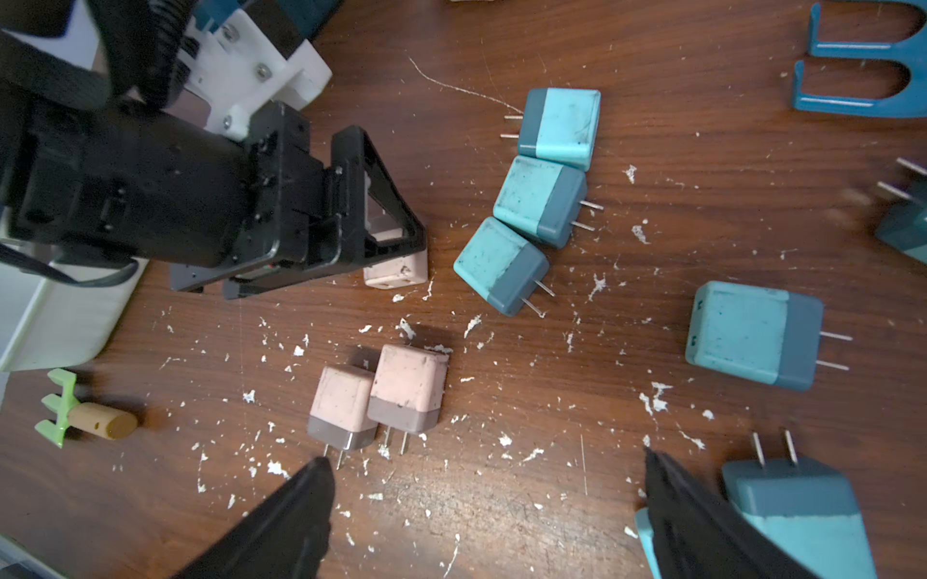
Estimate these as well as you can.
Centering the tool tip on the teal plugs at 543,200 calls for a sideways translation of 0.039 m right.
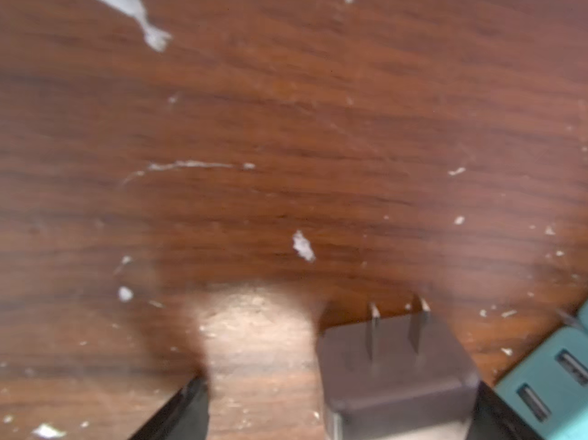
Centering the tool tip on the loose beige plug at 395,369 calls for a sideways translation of 0.017 m right.
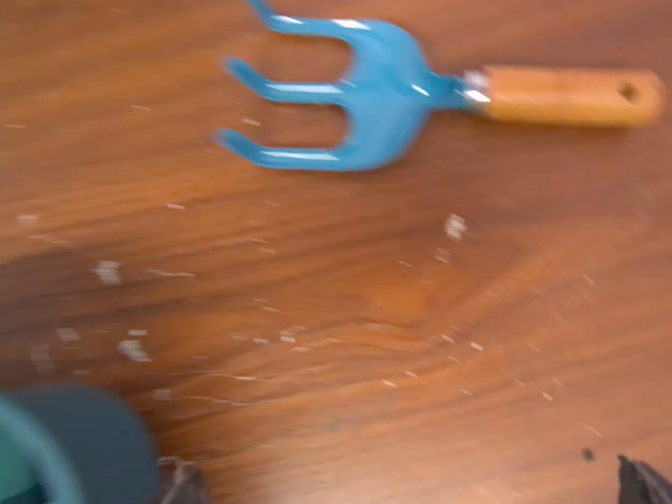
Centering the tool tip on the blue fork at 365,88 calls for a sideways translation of 0.016 m left.
